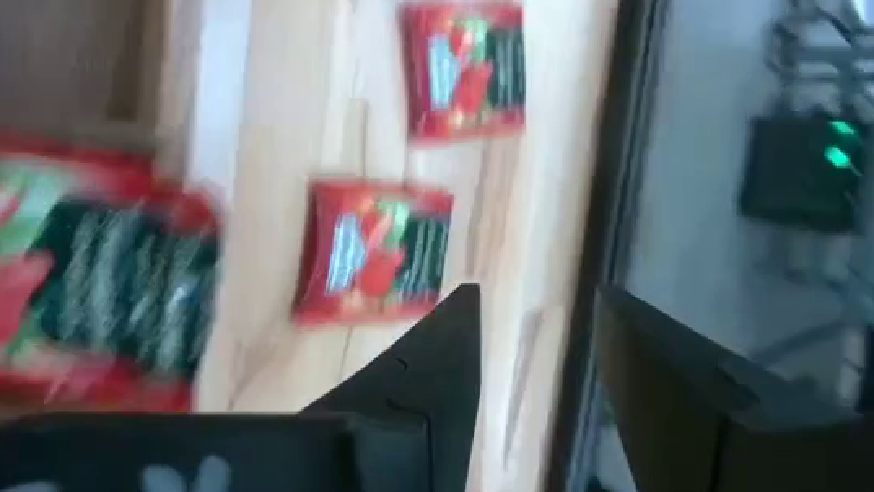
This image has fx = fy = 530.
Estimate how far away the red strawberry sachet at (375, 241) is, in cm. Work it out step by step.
True size: about 6.4 cm
Endpoints: (366, 320), (383, 184)
Apparent size = sqrt((383 - 366)^2 + (320 - 184)^2) = 137 px
Depth = focal length * true size / apparent size = 530 * 6.4 / 137 = 24.8 cm
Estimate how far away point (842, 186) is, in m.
2.350
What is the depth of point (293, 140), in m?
0.214
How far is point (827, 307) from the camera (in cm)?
330.9
